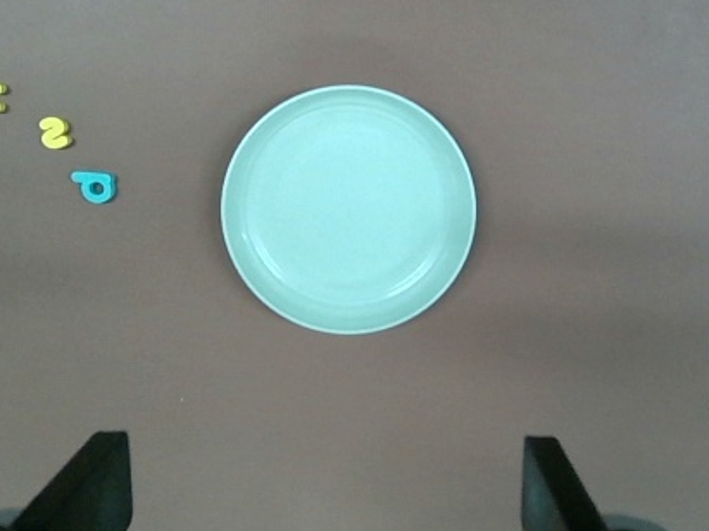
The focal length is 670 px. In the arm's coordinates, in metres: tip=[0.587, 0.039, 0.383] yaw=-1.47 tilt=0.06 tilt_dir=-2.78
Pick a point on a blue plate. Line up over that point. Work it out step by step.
Blue plate: pixel (347, 209)
Going straight down, the gripper lands at: (351, 199)
Gap right in the image ≈ -0.003 m
Gap up in the image ≈ -0.009 m
Image right, in the arm's axes = (cos(yaw), sin(yaw)) = (cos(-1.47), sin(-1.47)) = (0.101, -0.995)
Image up, in the arm's axes = (-sin(yaw), cos(yaw)) = (0.995, 0.101)
Move = gap right × image right + gap up × image up = -0.003 × (0.101, -0.995) + (-0.009) × (0.995, 0.101) = (-0.009, 0.002) m
New position = tip + move = (0.587, 0.039) + (-0.009, 0.002) = (0.578, 0.041) m
Distance to move = √((-0.009)² + 0.002²) = 0.009 m
Lined up before moving (within 0.02 m)? 0.009 < 0.02, so yes
